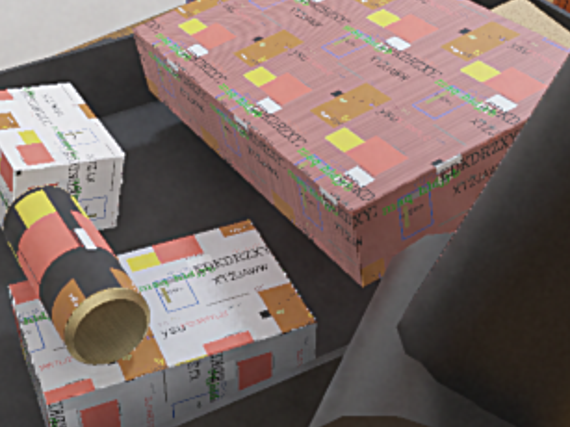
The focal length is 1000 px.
- Which is closer to where the photo was taken from, the can at (77, 275) or point (379, 6)?
- The can at (77, 275)
- Which would the camera see as farther away: point (251, 110) or point (106, 290)?
- Point (251, 110)
- How far away from the viewer does the box at (184, 348) sit?
- 23.6 inches
